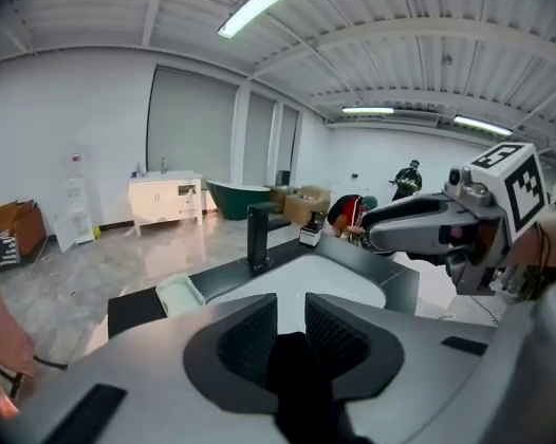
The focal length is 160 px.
> How far into the scene is the point at x=265, y=94, counting from the camera? [m] Tell me briefly.
Depth: 2.89 m.
> Which has more distance from the camera: the point at x=244, y=218 or the point at x=152, y=191? Answer in a sentence.
The point at x=244, y=218 lies farther out.
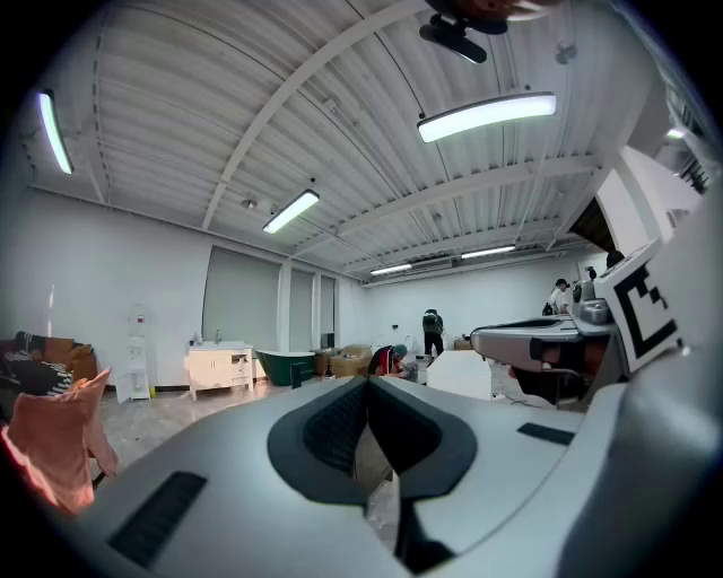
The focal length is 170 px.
> How far into the scene is the point at x=264, y=306, counting from the camera? [m] Tell me briefly.
Depth: 3.36 m.
> Which has more distance from the camera: the point at x=442, y=139 or the point at x=461, y=317? Answer in a sentence.
The point at x=461, y=317 lies farther out.
